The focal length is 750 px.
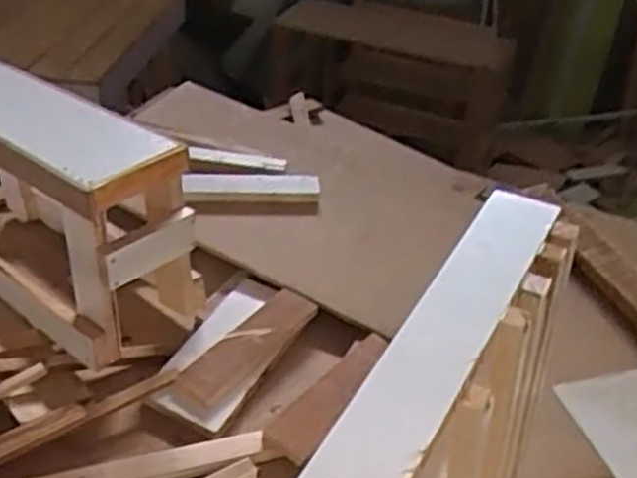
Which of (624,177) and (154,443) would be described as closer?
(154,443)

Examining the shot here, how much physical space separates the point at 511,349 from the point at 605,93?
2208 mm

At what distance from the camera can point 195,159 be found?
1.049m

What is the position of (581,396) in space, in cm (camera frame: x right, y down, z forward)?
(26.7, 16.1, 77.9)

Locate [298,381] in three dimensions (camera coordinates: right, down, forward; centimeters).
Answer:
(-2.2, 16.1, 84.8)

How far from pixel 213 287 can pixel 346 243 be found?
182 mm

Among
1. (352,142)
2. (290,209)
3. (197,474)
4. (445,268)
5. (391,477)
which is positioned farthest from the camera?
(352,142)

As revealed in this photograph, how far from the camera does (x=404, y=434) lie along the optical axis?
16.29 inches

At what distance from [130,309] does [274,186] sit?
25.8 centimetres

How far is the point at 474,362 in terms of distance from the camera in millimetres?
459

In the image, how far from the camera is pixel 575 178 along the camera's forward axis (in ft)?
7.445

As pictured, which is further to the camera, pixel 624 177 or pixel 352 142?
pixel 624 177

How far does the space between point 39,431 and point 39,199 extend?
39.3cm

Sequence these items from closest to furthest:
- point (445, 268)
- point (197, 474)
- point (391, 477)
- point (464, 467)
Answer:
point (391, 477) < point (464, 467) < point (445, 268) < point (197, 474)

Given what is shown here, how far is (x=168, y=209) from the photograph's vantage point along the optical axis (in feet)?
2.609

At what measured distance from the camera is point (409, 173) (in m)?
1.062

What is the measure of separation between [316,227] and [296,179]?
0.081 metres

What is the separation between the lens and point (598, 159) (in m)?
2.385

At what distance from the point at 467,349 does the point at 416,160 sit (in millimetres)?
648

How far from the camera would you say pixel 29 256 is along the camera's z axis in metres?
1.059

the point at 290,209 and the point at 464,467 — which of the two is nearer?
the point at 464,467

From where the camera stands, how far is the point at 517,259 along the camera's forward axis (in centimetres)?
51.9

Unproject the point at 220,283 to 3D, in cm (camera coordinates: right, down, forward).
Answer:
(-12.4, 5.7, 94.6)
